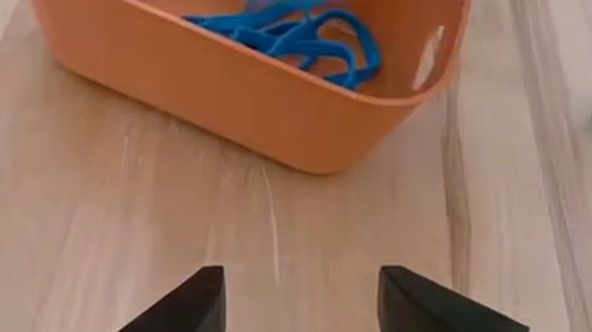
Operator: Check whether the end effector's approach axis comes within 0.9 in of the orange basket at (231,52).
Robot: No.
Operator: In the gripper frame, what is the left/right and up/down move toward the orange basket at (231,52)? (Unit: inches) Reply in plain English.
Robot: To center the orange basket at (231,52) on the tool axis, the gripper moves 0.6 in left and 1.6 in up.
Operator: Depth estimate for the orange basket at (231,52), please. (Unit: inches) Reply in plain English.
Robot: The depth of the orange basket at (231,52) is 6.5 in.
